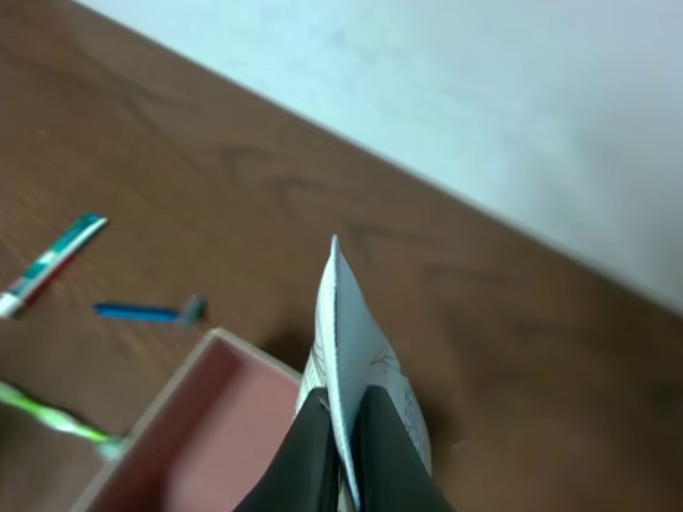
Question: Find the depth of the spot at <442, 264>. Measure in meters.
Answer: Close to 0.509m.

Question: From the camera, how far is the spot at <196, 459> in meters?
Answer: Roughly 0.429m.

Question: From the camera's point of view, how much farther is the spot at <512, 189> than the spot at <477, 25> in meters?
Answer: Looks like 0.119m.

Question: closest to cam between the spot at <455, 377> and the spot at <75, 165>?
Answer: The spot at <455, 377>.

